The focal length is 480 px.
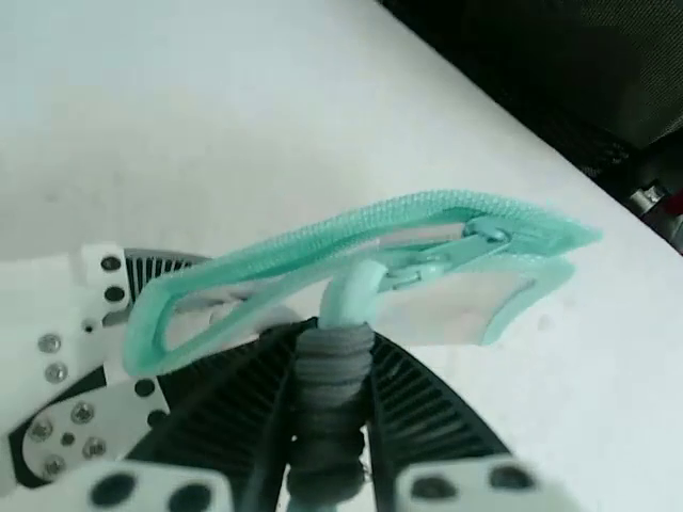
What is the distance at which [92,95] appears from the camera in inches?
14.25

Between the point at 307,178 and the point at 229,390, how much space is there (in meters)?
0.295

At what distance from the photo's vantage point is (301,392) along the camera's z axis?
0.113 meters

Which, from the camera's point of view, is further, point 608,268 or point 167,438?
point 608,268

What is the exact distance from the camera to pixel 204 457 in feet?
0.278

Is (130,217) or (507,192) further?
(507,192)

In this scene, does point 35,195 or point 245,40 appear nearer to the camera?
point 35,195

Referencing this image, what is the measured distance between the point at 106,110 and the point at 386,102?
0.747 feet

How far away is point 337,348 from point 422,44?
1.396 feet

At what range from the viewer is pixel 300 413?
11.2 cm

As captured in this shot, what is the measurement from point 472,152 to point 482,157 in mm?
11

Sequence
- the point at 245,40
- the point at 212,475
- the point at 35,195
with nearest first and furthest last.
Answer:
the point at 212,475, the point at 35,195, the point at 245,40

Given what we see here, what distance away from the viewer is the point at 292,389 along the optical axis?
112 millimetres

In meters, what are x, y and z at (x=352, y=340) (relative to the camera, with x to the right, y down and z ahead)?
(0.000, 0.021, 0.117)

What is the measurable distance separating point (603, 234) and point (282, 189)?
29.2 cm

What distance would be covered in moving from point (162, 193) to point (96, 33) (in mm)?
153

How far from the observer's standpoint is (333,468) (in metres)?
0.108

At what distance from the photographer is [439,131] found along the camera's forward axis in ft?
1.428

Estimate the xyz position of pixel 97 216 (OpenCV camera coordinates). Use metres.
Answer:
(-0.175, -0.028, 0.329)

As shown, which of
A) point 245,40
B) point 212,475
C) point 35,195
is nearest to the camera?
point 212,475

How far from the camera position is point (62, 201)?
32.7 centimetres

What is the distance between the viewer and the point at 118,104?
365 millimetres

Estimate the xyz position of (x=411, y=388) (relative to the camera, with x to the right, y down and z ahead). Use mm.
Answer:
(13, 29, 107)
